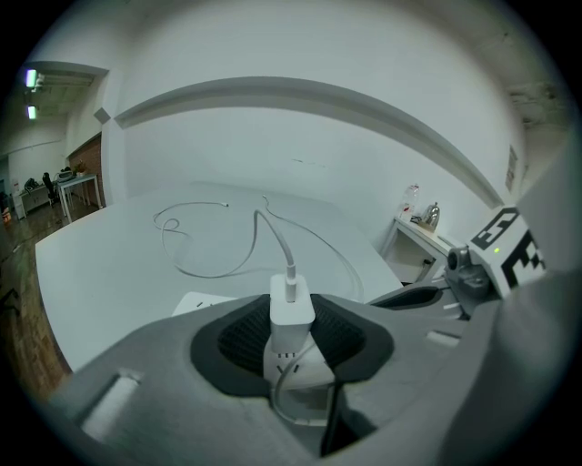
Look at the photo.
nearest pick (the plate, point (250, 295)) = can't see any plate
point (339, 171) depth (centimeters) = 89
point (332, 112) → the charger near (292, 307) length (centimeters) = 111
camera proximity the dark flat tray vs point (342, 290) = not in this picture
